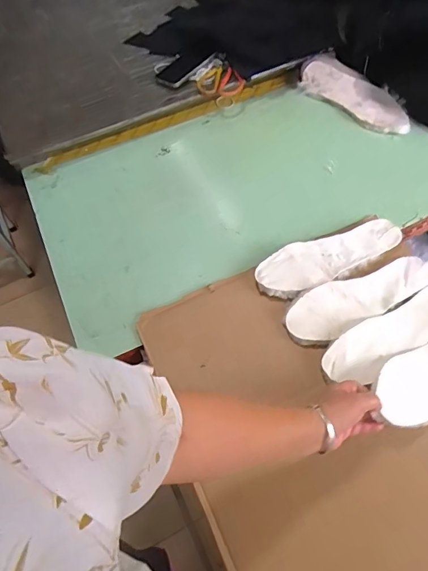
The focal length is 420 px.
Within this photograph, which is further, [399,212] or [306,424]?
[399,212]

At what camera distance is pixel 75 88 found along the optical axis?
1062 millimetres

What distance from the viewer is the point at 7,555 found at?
0.190 metres

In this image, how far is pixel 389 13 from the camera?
862 mm

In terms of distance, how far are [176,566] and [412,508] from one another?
817 mm

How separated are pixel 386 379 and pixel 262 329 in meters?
0.200

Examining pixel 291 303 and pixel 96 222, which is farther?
pixel 96 222

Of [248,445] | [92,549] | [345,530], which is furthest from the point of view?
[345,530]

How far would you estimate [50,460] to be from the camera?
21.7 cm

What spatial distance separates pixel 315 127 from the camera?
3.060ft

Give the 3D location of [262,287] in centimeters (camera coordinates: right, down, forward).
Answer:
(8.3, 0.3, 71.5)

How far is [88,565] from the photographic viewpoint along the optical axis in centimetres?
23.2

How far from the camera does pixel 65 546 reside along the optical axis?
22.0 cm

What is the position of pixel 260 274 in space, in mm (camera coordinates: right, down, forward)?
(81, -19, 728)

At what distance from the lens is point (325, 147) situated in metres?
0.898

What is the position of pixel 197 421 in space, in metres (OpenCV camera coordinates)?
(-0.017, 0.136, 0.421)

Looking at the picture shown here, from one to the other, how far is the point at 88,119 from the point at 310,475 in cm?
99.4

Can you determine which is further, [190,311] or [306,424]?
[190,311]

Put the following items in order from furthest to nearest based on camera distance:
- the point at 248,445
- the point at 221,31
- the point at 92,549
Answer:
the point at 221,31 → the point at 248,445 → the point at 92,549

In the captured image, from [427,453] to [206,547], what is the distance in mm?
785

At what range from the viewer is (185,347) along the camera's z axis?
2.277 feet

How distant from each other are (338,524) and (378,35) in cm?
92.0

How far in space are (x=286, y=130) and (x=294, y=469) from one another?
70.2 cm
